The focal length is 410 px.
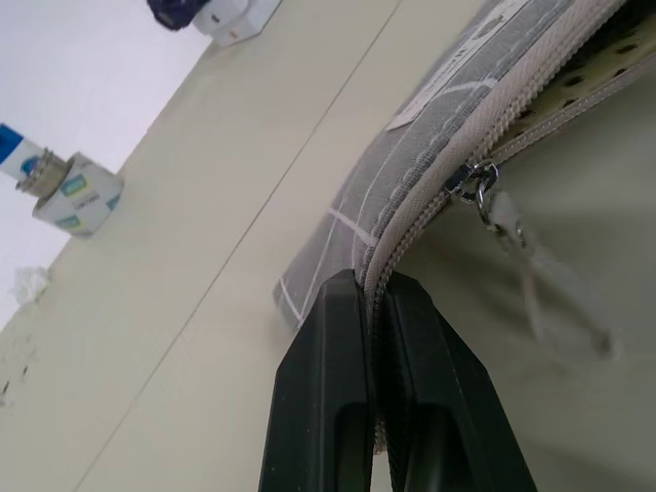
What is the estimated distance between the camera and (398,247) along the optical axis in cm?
7.9

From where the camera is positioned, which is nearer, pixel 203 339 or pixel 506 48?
pixel 506 48

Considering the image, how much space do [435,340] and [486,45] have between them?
6.1cm

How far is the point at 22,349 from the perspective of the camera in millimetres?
449

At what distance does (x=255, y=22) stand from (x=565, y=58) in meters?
0.46

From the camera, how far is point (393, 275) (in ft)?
0.27

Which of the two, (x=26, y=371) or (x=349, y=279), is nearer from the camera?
(x=349, y=279)

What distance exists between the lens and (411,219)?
0.255 feet

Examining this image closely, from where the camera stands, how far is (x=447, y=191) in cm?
7.7

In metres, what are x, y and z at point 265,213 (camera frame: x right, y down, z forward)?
(-0.039, -0.021, 0.259)

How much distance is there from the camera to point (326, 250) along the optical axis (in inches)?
4.47

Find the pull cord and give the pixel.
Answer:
[543,281]

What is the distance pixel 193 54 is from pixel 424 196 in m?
0.64

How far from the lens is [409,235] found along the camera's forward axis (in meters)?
0.08

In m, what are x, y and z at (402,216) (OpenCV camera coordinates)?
(0.014, -0.006, 0.077)

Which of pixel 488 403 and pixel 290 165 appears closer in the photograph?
pixel 488 403

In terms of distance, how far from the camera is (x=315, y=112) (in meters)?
0.28
